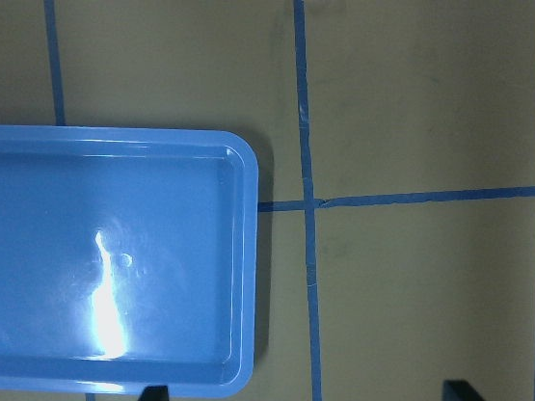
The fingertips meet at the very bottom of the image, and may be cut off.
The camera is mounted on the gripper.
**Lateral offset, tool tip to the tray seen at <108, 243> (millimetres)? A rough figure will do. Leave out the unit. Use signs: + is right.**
-181

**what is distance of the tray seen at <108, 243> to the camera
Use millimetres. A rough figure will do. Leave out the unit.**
466

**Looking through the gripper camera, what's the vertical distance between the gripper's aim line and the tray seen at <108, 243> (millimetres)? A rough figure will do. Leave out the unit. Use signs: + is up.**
11

